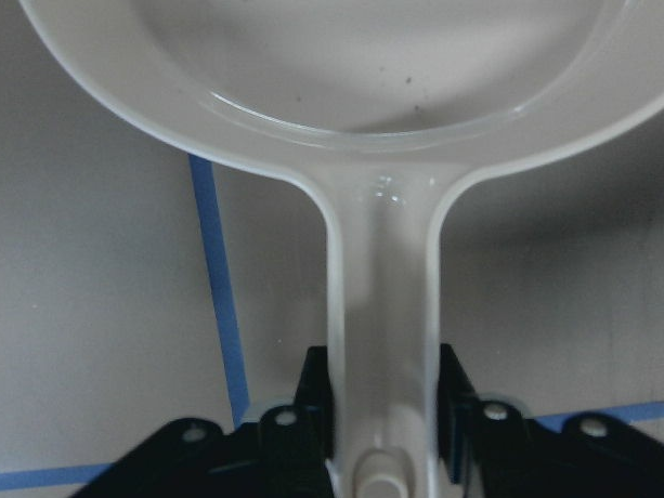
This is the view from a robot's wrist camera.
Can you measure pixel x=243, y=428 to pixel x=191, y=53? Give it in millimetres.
147 mm
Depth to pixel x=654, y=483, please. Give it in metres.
0.085 m
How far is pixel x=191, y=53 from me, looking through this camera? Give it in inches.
7.8 in
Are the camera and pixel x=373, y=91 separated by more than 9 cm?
yes
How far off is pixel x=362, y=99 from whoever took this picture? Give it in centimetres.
20.7 cm
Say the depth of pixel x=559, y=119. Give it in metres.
0.167 m
